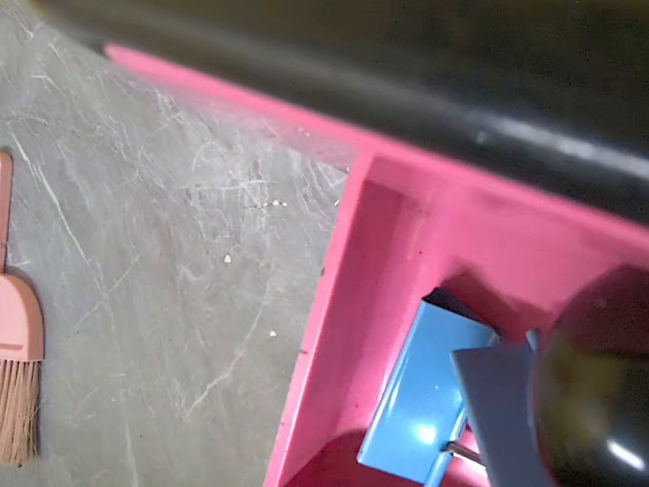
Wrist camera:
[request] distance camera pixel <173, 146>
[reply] 0.344 m
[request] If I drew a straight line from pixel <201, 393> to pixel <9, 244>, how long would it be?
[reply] 0.209 m
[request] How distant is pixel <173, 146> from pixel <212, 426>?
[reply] 0.158 m
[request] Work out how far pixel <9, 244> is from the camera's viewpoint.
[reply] 0.431 m
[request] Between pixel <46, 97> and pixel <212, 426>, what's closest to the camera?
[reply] Pixel <212, 426>
